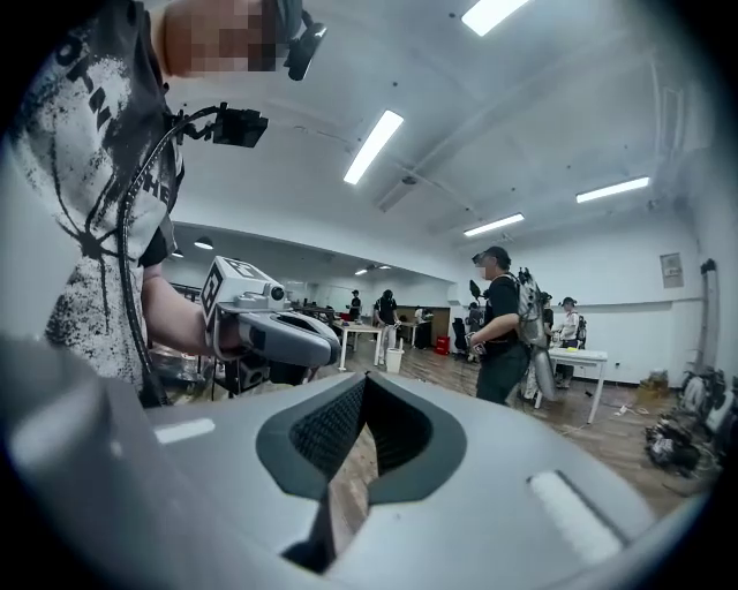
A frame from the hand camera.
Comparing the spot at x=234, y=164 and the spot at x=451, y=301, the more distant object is the spot at x=451, y=301.
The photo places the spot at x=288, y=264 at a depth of 5.09 metres.
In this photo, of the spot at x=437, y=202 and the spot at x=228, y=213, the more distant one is the spot at x=437, y=202.
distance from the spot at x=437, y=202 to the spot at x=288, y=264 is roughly 4.44 metres
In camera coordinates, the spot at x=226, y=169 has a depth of 2.22 metres.
